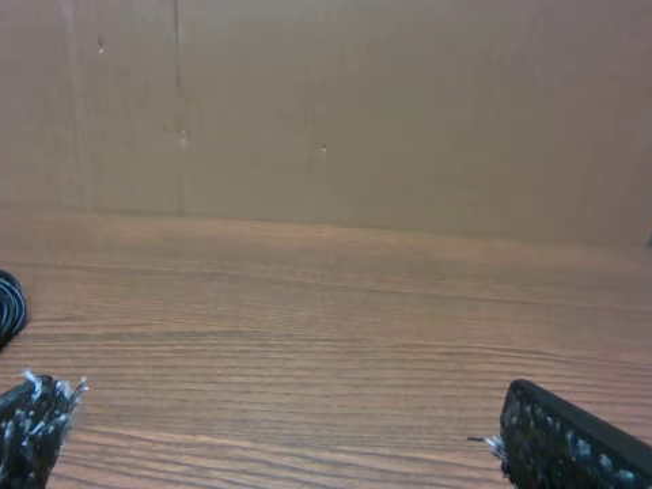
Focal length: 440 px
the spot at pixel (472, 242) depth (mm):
617
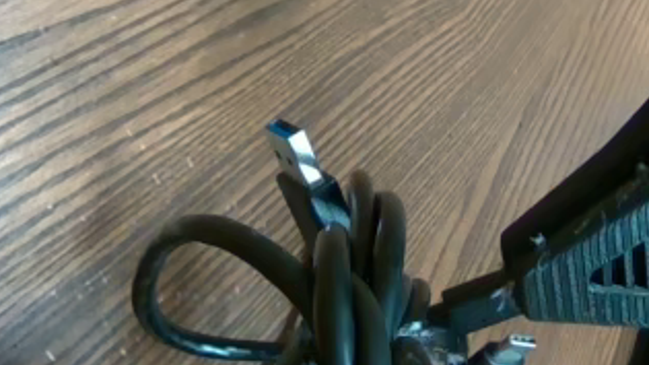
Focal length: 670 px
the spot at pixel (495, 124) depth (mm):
350
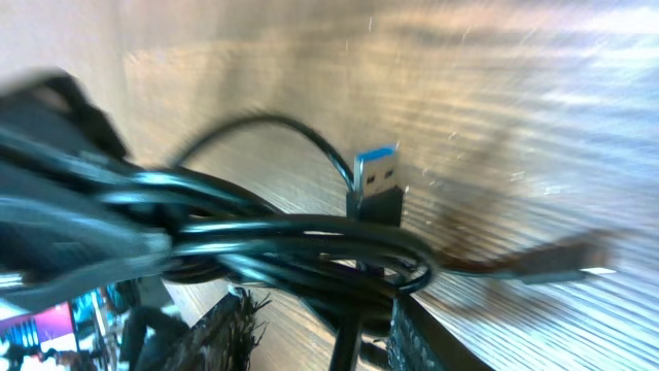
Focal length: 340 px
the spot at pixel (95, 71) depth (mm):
658
